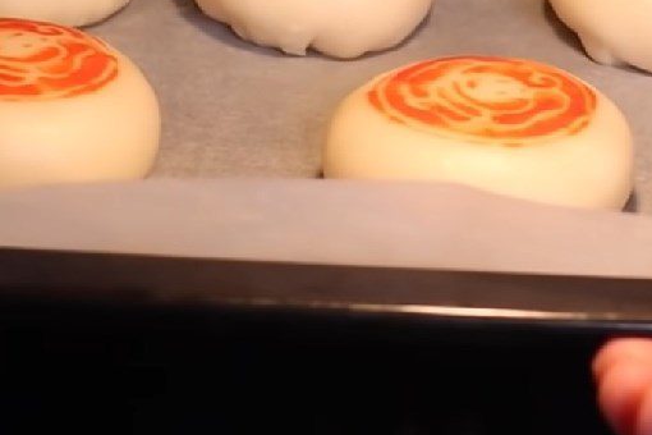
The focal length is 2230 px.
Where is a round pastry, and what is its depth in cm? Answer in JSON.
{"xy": [485, 131], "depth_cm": 46.6}
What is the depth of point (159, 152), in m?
0.50
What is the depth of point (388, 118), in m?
0.47
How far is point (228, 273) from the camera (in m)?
0.38
